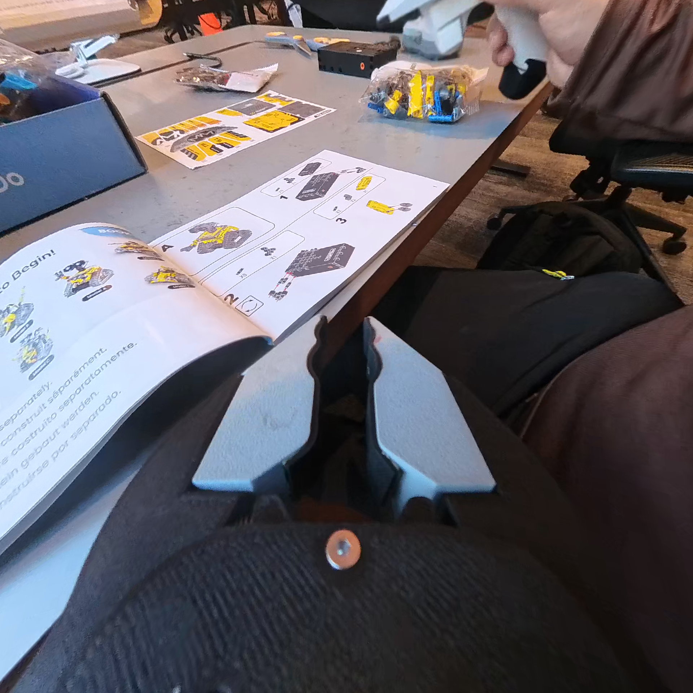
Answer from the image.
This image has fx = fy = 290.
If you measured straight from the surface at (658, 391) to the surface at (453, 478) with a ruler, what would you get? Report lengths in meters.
My estimate is 0.152 metres.
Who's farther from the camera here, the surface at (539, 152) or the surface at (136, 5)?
the surface at (539, 152)
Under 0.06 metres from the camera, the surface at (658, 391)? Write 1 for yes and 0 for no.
0
